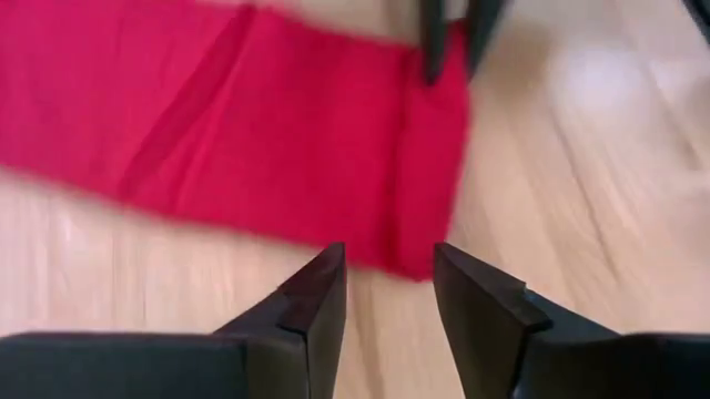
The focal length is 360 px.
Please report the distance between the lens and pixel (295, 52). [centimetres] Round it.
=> Around 19 centimetres
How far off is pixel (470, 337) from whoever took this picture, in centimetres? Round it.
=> Around 8 centimetres
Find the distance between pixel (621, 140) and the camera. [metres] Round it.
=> Around 0.20 metres
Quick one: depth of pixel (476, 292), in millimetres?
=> Around 77 millimetres
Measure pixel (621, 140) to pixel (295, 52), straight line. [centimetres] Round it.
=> Around 19 centimetres
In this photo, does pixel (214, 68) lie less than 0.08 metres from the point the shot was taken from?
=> No
